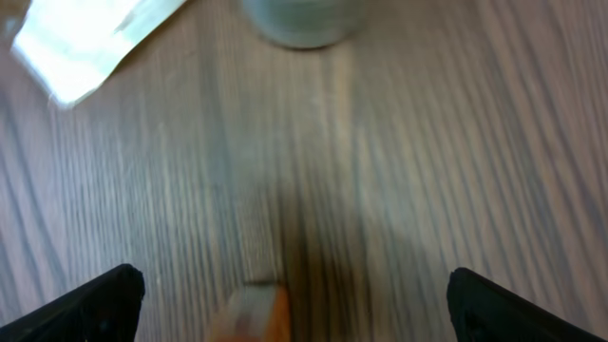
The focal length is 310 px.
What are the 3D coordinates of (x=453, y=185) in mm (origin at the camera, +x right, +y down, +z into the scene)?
(80, 8, 162)

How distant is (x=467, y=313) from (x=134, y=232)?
152mm

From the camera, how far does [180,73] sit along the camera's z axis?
16.4 cm

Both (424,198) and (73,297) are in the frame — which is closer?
(73,297)

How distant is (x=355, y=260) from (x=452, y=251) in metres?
0.05

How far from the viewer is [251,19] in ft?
0.55

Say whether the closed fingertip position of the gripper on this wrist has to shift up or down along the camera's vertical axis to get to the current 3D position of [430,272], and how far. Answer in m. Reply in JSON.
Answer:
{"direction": "down", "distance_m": 0.018}

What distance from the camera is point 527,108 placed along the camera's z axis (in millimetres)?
165

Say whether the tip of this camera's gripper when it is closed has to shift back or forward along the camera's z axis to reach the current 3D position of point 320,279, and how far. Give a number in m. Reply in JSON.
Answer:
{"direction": "forward", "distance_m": 0.064}

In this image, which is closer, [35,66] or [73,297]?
[73,297]

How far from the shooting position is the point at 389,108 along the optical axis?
0.16m

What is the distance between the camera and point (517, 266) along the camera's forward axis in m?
0.16

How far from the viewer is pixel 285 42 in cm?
16.0

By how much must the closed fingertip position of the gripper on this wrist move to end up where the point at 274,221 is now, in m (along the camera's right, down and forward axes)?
(-0.014, -0.008, 0.065)

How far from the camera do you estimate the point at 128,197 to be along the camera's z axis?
0.16 metres

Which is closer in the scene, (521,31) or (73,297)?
(73,297)

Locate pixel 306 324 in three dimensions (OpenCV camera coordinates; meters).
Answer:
(0.003, 0.079, 0.157)

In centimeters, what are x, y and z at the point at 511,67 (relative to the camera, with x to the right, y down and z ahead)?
(11.5, -5.6, 16.7)

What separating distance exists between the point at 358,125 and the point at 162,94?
10.6 cm

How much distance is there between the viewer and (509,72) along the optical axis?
166 mm

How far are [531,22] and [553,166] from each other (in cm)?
8.0

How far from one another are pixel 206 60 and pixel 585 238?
22.3cm

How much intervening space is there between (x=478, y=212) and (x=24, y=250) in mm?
237

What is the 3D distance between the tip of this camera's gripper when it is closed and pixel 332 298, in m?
0.07

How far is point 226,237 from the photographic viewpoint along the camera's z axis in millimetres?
159
